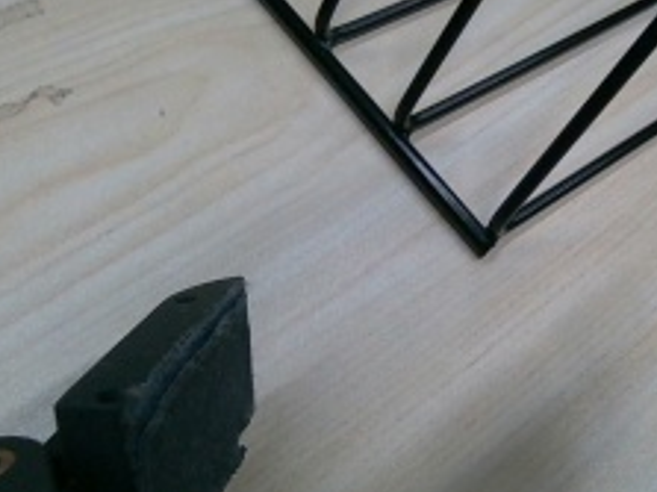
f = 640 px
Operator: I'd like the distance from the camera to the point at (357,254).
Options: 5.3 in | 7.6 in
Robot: 5.3 in
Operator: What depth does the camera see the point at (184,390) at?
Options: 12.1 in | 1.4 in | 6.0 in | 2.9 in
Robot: 2.9 in
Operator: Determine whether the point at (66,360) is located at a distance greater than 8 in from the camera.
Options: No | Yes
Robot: No
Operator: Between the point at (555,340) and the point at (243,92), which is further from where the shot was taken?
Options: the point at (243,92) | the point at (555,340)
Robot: the point at (243,92)
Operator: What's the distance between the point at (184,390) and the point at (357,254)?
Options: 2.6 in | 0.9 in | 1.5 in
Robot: 2.6 in
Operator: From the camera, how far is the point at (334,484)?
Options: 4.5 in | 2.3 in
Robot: 4.5 in
